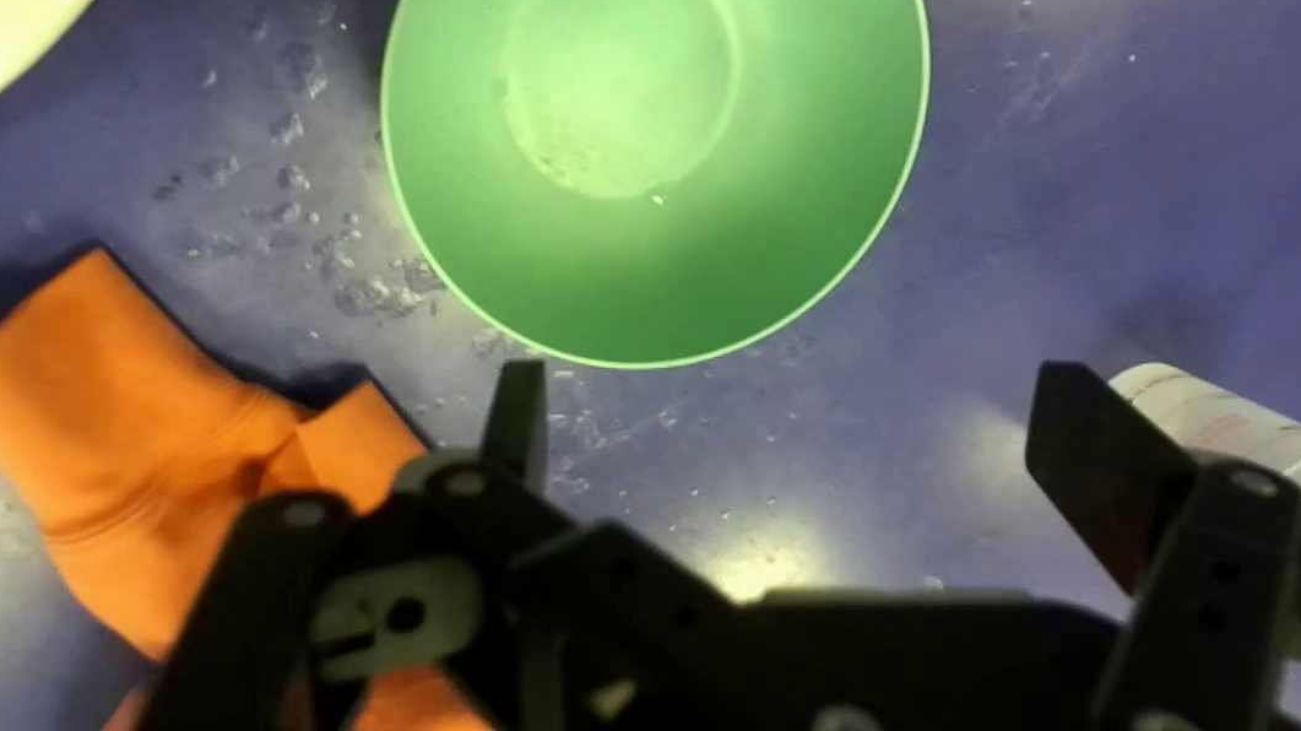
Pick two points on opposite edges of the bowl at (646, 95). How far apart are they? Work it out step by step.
Actual size ≈ 16.3 cm
Opposite edges: (383, 108), (925, 108)
Apparent size = 925 - 383 = 542 px
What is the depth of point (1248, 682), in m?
0.074
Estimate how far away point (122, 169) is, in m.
0.302
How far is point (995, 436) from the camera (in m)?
0.442
